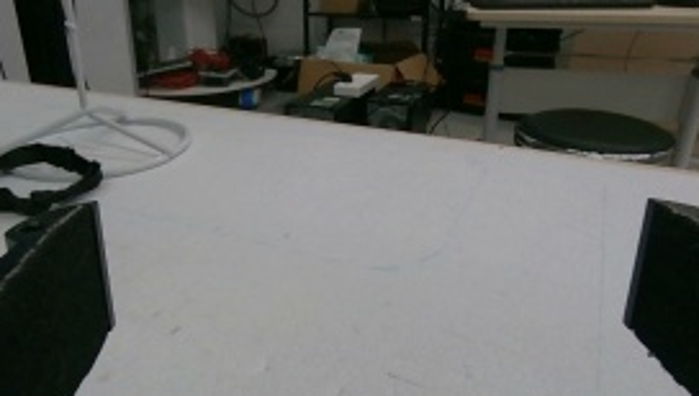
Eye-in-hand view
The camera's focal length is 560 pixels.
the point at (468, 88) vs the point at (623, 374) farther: point at (468, 88)
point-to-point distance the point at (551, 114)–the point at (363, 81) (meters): 0.68
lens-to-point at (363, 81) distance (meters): 1.84
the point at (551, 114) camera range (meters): 1.35
